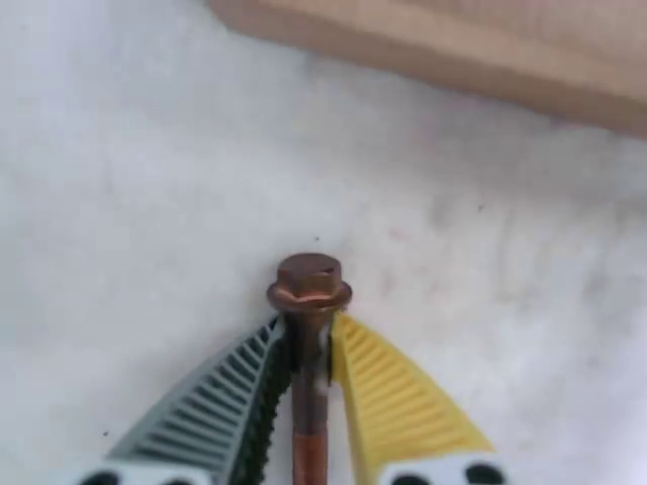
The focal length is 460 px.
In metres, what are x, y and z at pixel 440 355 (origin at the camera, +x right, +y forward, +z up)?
(0.033, 0.130, -0.032)

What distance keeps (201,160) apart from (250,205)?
0.053ft

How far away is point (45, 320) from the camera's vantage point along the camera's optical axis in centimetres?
11.8

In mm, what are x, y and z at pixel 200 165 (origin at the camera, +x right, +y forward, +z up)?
(-31, 114, 20)

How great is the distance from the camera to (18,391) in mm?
121

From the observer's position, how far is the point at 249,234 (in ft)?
0.39

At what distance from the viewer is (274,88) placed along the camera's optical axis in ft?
0.36

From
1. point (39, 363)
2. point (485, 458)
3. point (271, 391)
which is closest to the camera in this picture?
point (485, 458)

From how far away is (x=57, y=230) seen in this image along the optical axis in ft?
0.38

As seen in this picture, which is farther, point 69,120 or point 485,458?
point 69,120

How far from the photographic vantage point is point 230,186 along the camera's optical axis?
0.12 metres

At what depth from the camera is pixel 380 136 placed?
0.12 meters

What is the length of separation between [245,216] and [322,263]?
0.077 ft

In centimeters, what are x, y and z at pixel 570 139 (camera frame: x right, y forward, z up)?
(6.4, 11.9, 2.7)

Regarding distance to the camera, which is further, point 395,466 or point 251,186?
point 251,186

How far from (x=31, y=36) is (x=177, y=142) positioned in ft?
0.13

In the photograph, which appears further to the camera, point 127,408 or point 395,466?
point 127,408

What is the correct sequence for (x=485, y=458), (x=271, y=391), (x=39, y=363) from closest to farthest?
(x=485, y=458), (x=271, y=391), (x=39, y=363)

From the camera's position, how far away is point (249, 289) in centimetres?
12.1

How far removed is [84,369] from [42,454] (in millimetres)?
29

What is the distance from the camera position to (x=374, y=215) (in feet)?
0.40

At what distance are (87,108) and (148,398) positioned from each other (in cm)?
7.6

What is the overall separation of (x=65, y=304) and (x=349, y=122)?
0.09m
